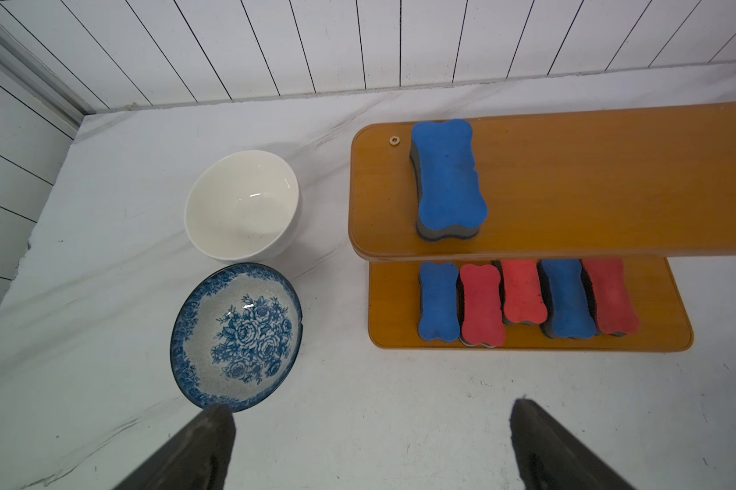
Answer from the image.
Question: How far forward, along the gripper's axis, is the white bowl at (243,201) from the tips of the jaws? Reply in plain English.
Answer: That'd be 27.0 centimetres.

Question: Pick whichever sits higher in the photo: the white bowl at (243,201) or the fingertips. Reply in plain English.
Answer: In the photo, the white bowl at (243,201) appears higher than the fingertips.

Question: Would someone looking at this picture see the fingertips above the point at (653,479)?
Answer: Yes.

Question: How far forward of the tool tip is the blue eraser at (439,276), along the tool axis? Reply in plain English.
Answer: Roughly 17.7 centimetres ahead of the tips.

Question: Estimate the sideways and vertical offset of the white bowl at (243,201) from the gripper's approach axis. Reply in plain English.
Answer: Go 13.9 centimetres left and 2.6 centimetres down.

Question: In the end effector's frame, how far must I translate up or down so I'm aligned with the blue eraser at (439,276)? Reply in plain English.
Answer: Shift 6.4 centimetres down.

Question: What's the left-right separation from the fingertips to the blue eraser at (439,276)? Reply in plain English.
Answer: My estimate is 7.4 centimetres right.

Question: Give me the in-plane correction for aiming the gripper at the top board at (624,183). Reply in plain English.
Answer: That's 15.6 centimetres right and 4.0 centimetres up.

